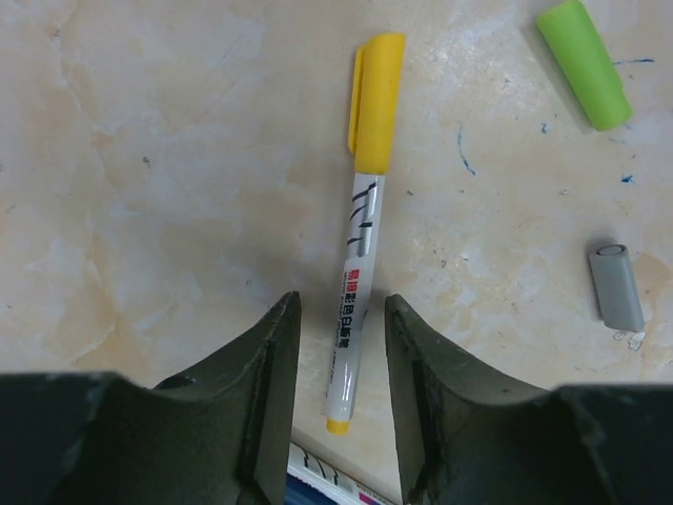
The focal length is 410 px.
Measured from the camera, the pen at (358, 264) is 14.2 cm away.
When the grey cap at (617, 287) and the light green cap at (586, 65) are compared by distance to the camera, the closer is the light green cap.
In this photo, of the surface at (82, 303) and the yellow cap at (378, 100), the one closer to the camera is the yellow cap at (378, 100).
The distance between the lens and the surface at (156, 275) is 15.0 cm.
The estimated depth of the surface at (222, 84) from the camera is 13.3 cm.
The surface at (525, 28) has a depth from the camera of 12.9 cm.
